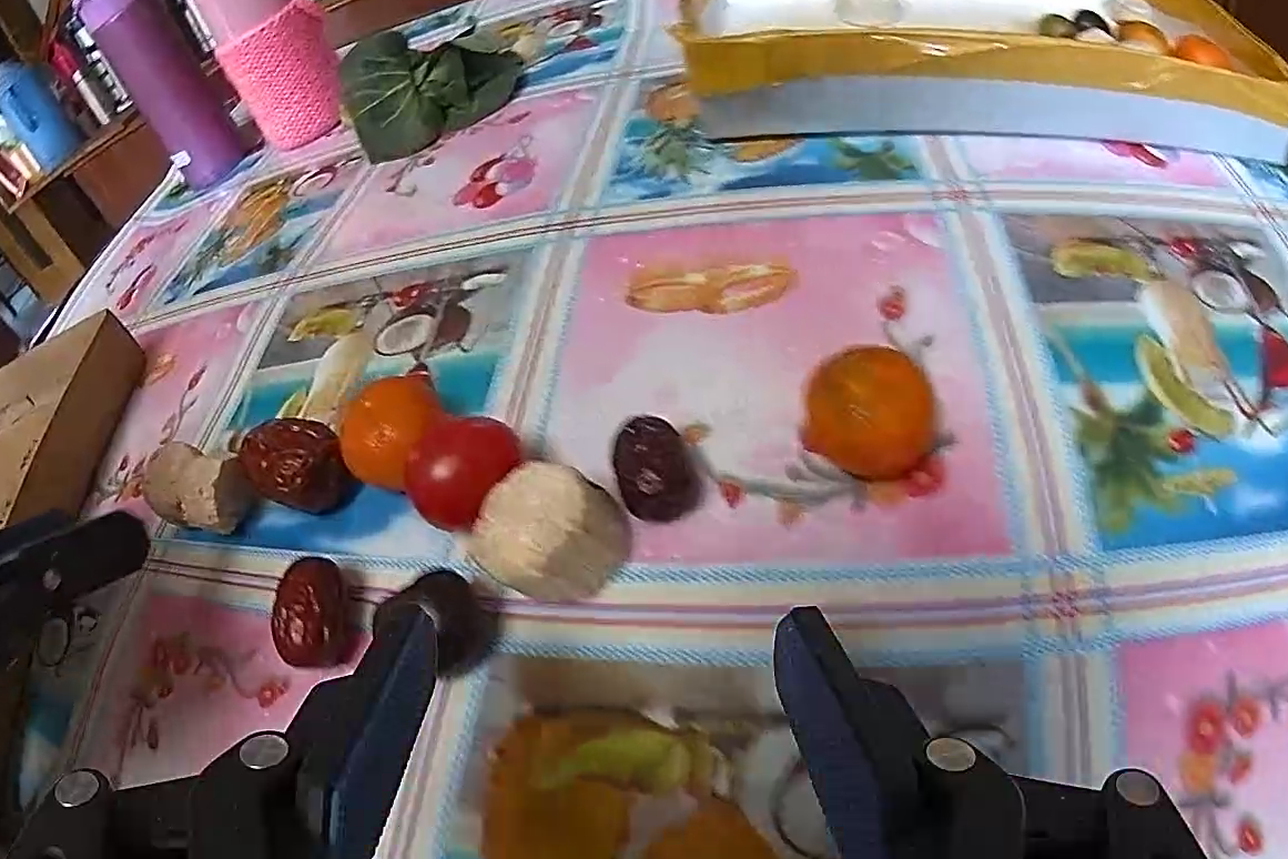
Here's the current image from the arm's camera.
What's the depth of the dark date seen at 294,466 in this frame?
18.5cm
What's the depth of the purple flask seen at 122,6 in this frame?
33.5cm
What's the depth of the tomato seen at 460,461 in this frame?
16.3cm
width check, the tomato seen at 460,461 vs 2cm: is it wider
Yep
